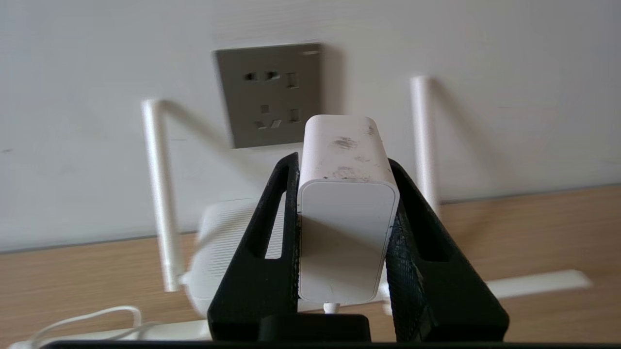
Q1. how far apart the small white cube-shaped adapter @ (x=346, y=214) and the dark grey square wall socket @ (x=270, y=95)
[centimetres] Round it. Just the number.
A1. 21

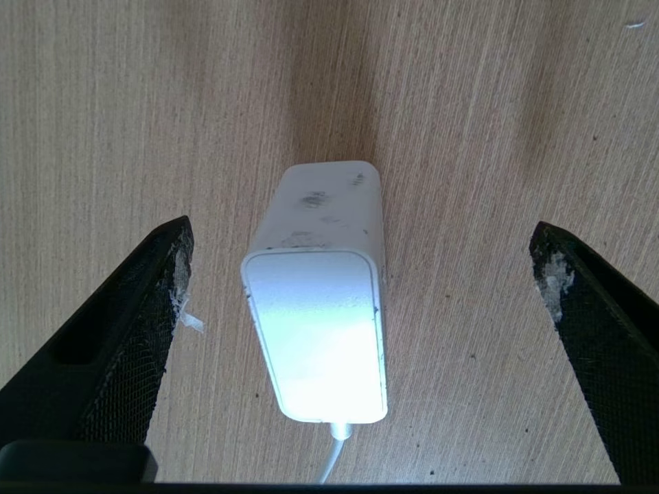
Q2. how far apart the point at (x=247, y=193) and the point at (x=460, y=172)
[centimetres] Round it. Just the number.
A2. 8

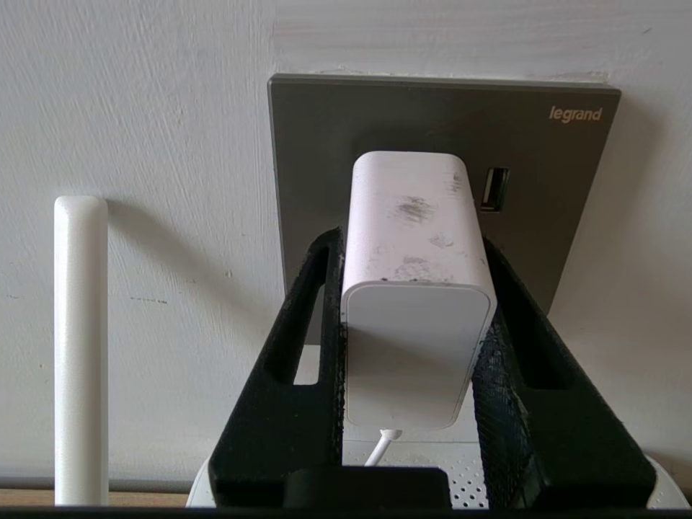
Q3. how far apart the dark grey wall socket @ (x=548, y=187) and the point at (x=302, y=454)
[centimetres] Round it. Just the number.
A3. 10

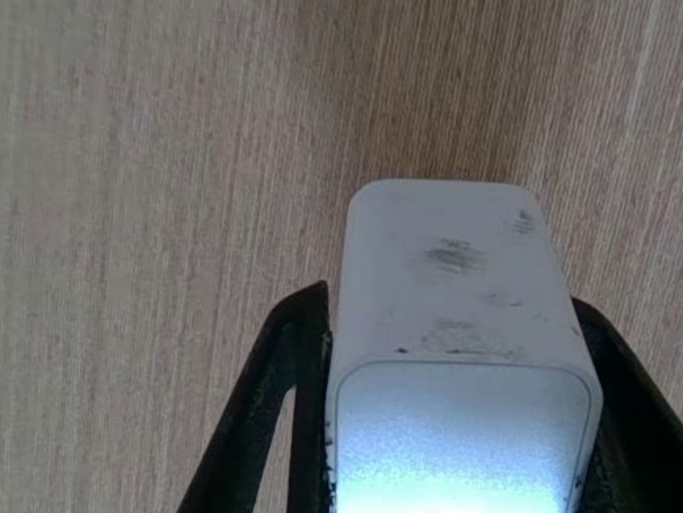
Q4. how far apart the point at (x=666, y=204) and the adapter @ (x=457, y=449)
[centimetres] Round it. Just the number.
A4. 8

